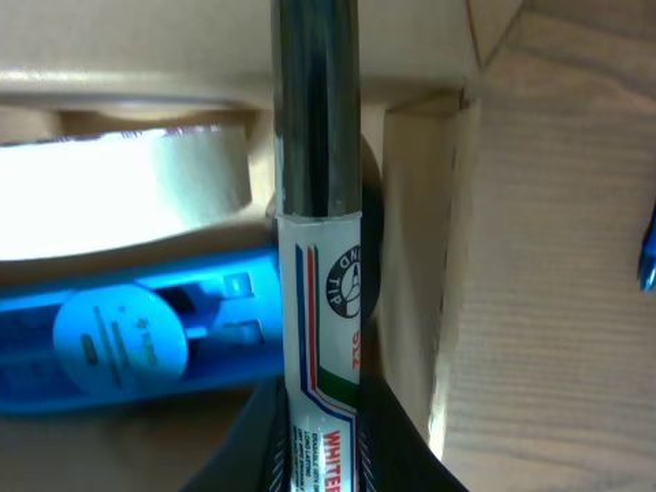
Input: From where the camera stands, is pixel (552, 212) or pixel (298, 196) closer?
Output: pixel (298, 196)
Input: How far into the scene is pixel (208, 200), counting from the camera, in centimeters?
Output: 11.8 centimeters
Input: please estimate depth for pixel (532, 275)
[centimeters]
Output: 19.9 centimeters
Input: camera to pixel (205, 238) distance pls
[centimeters]
Output: 18.7 centimeters
Input: How far off is pixel (548, 161) from whoever took this picture, in centimeters?
Output: 18.5 centimeters
Input: How much distance separates the camera from pixel (477, 332), in centimeters?
Output: 20.7 centimeters
